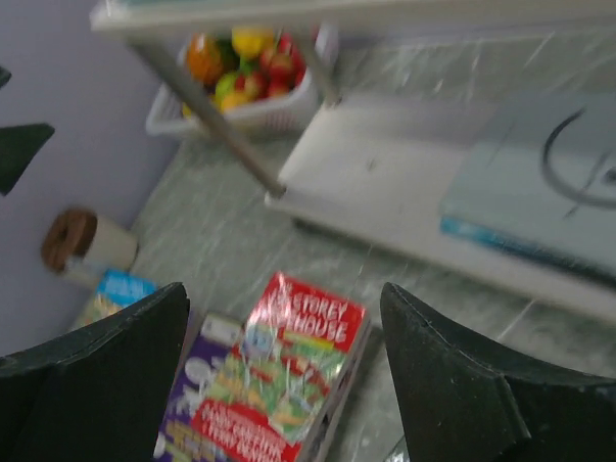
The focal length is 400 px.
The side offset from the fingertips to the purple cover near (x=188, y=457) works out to 12.4 centimeters left.
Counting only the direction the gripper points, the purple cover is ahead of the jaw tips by 2.5 centimeters.
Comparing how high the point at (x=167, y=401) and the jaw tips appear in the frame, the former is lower.
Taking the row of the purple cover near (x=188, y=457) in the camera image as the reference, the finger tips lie above it.
